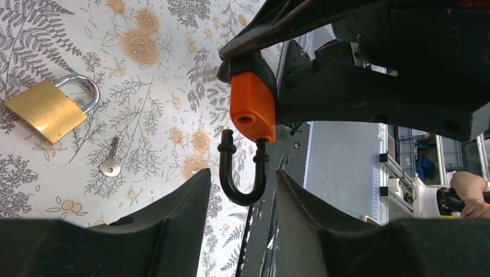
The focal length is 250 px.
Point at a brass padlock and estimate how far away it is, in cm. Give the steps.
Position in the image: (41, 106)
Edge pixels: (26, 124), (88, 78)
Span in the image = √((88 − 26)² + (124 − 78)²) = 77 px
Real span ≈ 7.0 cm
Distance from the camera = focal length × real span / span in the image = 250 × 7.0 / 77 = 22.7 cm
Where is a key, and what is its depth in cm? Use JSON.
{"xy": [109, 165], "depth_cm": 26.3}
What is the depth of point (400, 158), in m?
3.507
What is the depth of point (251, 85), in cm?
13.7
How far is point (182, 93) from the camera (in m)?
0.339
